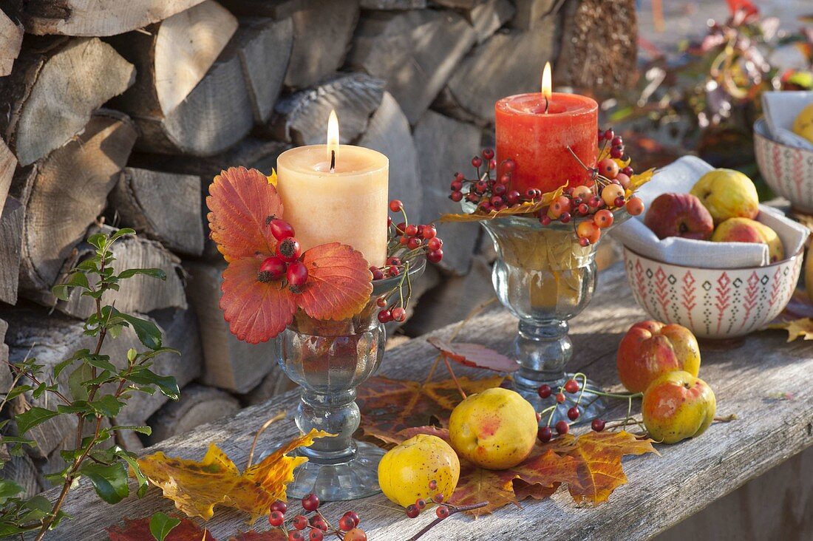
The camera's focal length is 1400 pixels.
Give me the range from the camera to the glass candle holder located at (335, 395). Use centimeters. Maybe 96.0 centimeters.
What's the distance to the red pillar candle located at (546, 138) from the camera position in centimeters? It's roughly 99.5 centimeters from the lens.
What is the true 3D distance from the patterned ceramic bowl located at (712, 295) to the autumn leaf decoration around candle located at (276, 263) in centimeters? It's about 42.1 centimeters.
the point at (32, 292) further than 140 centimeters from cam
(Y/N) N
